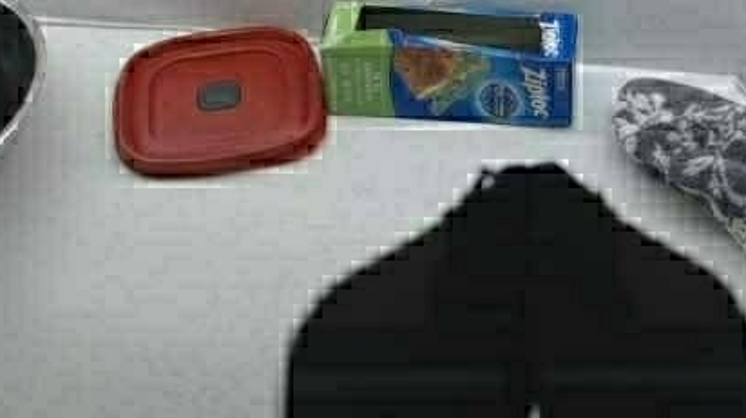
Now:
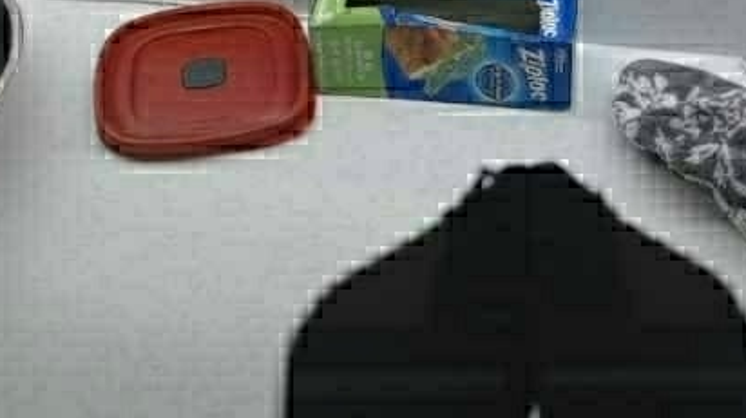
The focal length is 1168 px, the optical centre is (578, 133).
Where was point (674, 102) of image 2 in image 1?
[671, 117]
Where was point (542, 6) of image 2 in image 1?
[543, 27]
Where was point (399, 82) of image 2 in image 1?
[406, 101]
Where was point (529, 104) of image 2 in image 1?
[531, 121]
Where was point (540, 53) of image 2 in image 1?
[542, 72]
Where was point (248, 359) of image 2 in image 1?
[264, 364]
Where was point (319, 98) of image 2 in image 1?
[331, 117]
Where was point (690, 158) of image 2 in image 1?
[687, 170]
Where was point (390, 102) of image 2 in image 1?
[398, 121]
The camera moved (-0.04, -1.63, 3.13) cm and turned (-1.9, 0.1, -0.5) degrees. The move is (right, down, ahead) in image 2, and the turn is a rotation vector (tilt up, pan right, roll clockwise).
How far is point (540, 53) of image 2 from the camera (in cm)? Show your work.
In image 1: (542, 72)
Lens distortion: small
Without the rotation = (542, 72) rotated by (1.9, -0.1, 0.5) degrees = (541, 33)
Shift in y = 33 - 53 = -20 px
Pixels from centre = 33 - 133 = -100 px
Depth = (focal length * move down - pixels from centre * move ahead) / shift = (1168 * (-1.63) - (-100) * 3.13) / (-20) = (-1903.84 - (-313)) / (-20) = -1590.84 / (-20) = 79.5 cm
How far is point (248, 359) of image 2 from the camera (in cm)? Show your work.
In image 1: (264, 364)
Lens distortion: small
Without the rotation = (264, 364) rotated by (1.9, -0.1, 0.5) degrees = (262, 321)
Shift in y = 321 - 359 = -38 px
Pixels from centre = 321 - 133 = 188 px
Depth = (focal length * move down - pixels from centre * move ahead) / shift = (1168 * (-1.63) - 188 * 3.13) / (-38) = (-1903.84 - 588.44) / (-38) = -2492.28 / (-38) = 65.6 cm
